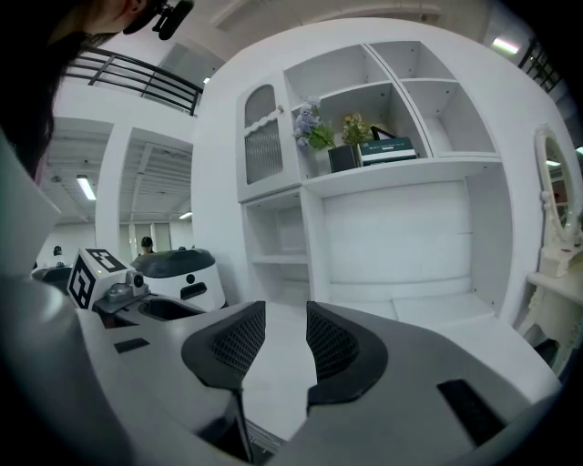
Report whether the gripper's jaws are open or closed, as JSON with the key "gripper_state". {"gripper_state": "open"}
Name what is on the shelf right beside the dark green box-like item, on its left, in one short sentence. A small plant in a dark pot is next to it on the left.
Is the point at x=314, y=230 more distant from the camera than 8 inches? Yes
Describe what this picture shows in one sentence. A wide-angle view past a gripper with two black-tipped jaws shows a white shelving unit holding flowers, a plant and a dark box-like item, with an ornate white mirror to the right and another gripper-like device with a black-and-white marker cube to the left.
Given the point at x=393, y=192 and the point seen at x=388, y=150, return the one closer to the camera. The point seen at x=388, y=150
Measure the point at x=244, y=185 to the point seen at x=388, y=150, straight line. Around 20.8 inches
